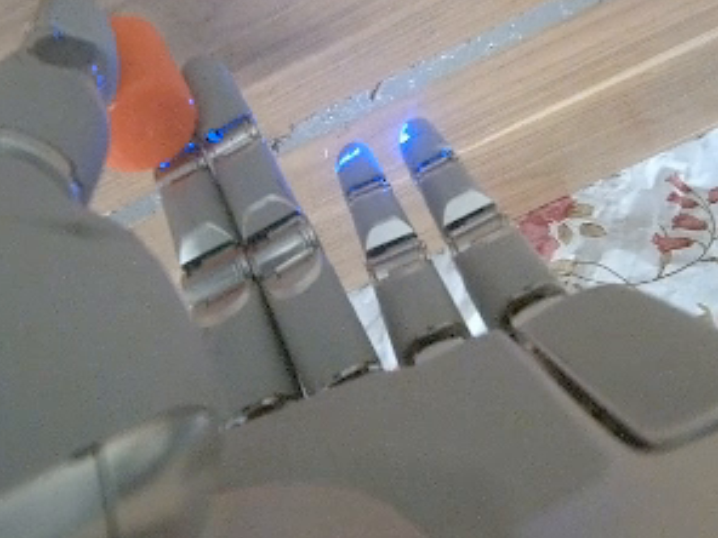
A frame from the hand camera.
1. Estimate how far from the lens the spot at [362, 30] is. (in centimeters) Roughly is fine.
24 cm
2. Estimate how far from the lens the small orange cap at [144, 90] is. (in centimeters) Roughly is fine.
12 cm
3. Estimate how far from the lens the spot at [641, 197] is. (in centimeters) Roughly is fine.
49 cm
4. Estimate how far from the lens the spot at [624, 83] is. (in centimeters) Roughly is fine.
37 cm
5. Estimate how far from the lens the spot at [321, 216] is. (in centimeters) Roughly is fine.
37 cm
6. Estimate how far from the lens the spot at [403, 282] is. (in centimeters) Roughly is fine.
13 cm
